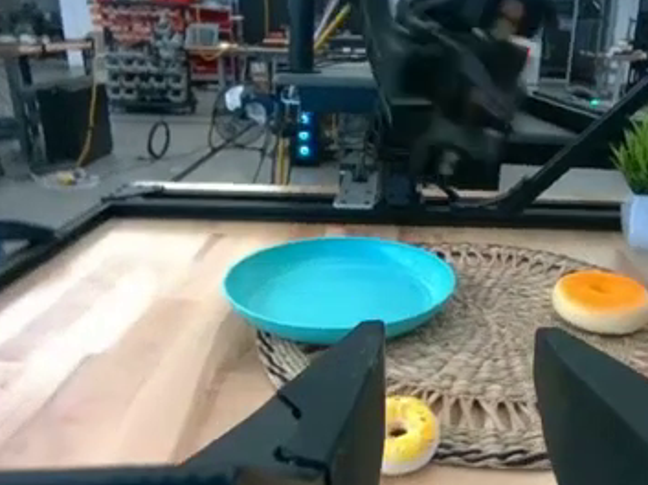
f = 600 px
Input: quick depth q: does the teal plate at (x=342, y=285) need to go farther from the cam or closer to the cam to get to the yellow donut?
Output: closer
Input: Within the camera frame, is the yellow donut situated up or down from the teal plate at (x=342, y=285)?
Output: down
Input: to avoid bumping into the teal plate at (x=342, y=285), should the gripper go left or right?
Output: right
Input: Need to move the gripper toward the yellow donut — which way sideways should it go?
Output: left
